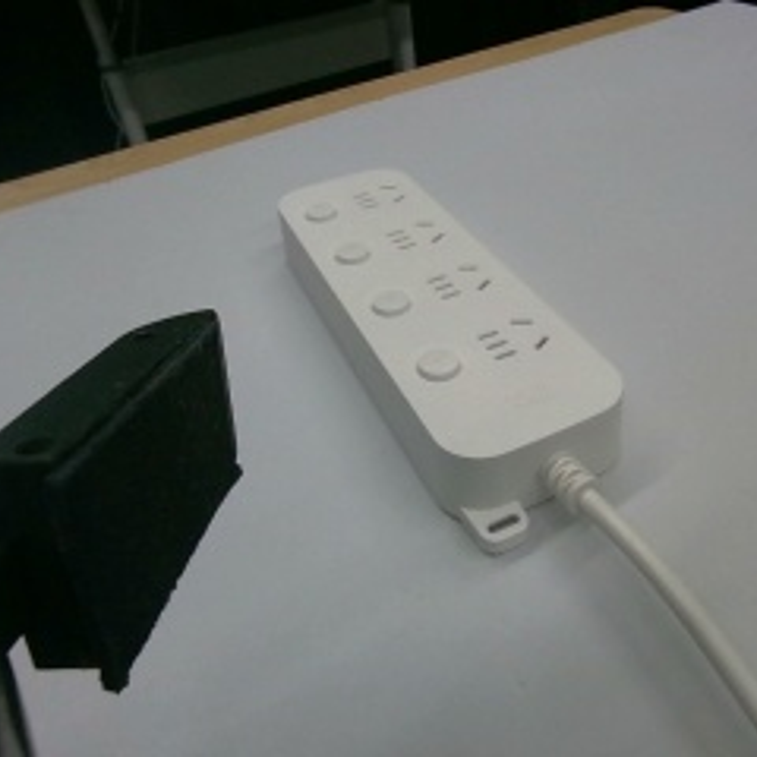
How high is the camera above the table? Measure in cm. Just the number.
18.2
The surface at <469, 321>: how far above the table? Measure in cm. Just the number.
3.1
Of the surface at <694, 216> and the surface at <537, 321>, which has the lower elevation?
surface at <694, 216>
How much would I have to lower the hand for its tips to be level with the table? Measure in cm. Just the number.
10.7
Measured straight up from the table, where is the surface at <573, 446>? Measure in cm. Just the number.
2.2
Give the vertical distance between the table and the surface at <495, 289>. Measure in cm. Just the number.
3.1
